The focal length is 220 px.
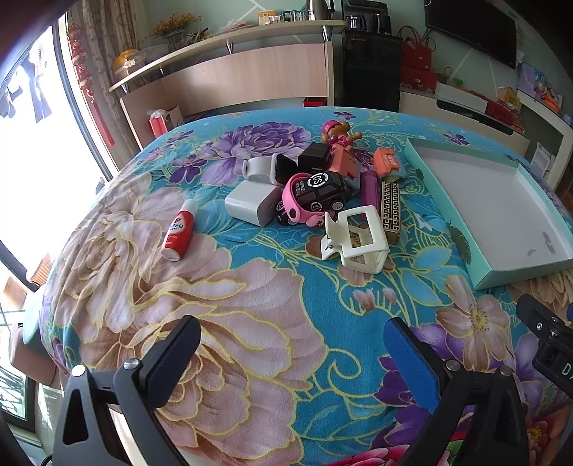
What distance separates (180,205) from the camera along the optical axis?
0.246m

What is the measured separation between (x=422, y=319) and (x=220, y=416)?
0.517 feet

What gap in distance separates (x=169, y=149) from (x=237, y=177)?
0.781ft

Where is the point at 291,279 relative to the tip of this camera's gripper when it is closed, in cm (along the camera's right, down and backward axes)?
(0.1, -1.5, -3.8)

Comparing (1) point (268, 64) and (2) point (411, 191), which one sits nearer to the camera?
(2) point (411, 191)

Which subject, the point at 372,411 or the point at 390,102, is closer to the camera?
the point at 372,411

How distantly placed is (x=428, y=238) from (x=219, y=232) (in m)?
0.204

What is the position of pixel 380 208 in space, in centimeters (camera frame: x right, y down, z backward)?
(8.8, -4.3, -19.8)

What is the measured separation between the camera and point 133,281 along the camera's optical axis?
0.186 meters

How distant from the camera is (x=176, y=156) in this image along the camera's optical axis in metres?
0.339

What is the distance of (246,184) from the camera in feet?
0.704

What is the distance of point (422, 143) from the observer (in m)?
0.256

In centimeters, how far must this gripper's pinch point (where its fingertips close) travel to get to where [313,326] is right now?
2.7

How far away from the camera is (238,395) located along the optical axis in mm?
120

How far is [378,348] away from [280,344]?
0.218 ft

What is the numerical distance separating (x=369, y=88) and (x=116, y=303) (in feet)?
4.662

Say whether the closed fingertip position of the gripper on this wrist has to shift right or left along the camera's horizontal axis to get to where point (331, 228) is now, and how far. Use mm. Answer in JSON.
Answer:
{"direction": "right", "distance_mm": 30}

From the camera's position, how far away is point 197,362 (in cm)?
13.5

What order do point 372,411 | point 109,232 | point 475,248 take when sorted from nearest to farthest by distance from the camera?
point 372,411, point 475,248, point 109,232

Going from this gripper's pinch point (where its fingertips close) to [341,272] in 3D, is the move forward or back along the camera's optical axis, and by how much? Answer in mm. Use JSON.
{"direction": "forward", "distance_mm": 39}

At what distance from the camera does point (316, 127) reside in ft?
1.123

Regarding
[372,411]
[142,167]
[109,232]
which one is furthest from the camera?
[142,167]

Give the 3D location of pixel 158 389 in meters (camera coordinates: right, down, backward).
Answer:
(-0.050, 0.052, -0.061)

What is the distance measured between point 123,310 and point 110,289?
4.0cm

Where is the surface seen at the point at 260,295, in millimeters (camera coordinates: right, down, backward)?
(-23, 32, -163)

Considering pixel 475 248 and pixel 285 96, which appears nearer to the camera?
pixel 475 248

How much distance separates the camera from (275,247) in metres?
0.188
